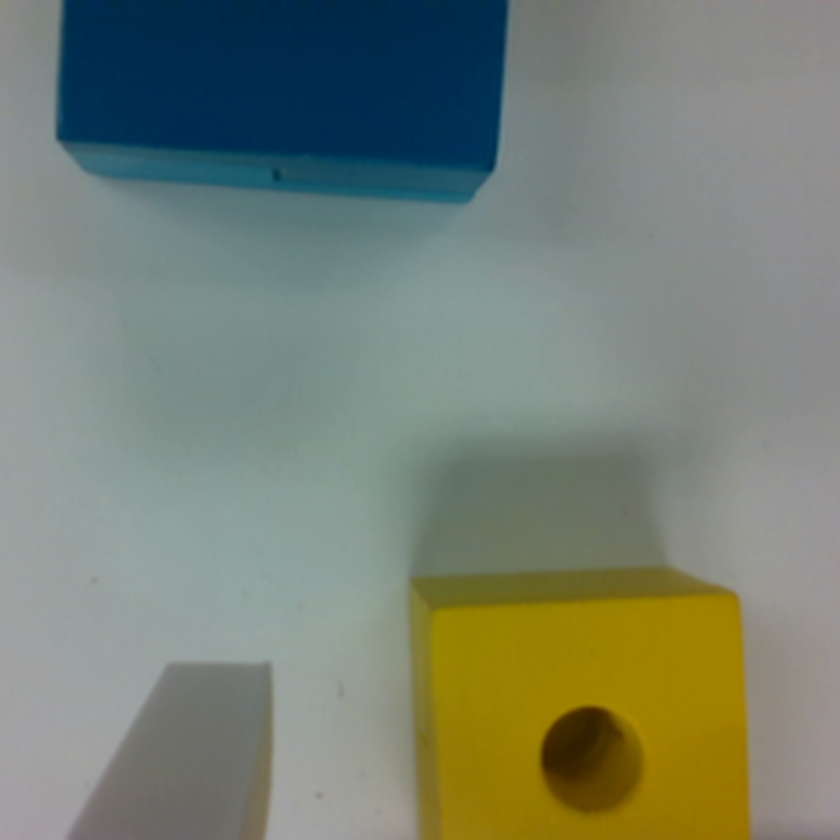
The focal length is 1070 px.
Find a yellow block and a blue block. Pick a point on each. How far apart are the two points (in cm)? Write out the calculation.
Yellow block: at (579, 698), depth ≈ 15.8 cm
Blue block: at (281, 82), depth ≈ 15.5 cm
Difference in the image plane ≈ 9.9 cm
Depth difference = 15.8 − 15.5 = 0.3 cm
Straight-line distance = √(difference in the image plane² + depth difference²) = √(9.9² + 0.3²) = 9.9 cm
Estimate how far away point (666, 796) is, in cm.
15.9
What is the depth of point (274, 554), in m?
0.18
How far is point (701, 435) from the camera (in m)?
0.19
